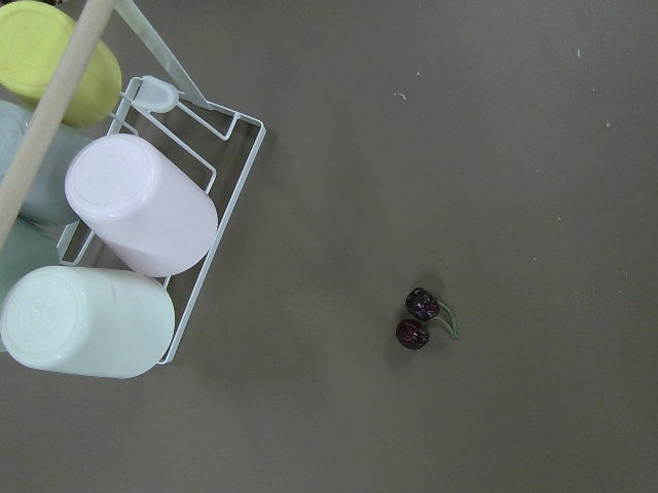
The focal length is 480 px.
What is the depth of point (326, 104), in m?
0.436
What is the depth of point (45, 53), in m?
0.283
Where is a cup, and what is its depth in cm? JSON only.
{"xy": [142, 205], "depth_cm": 26.7}
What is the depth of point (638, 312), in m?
0.400
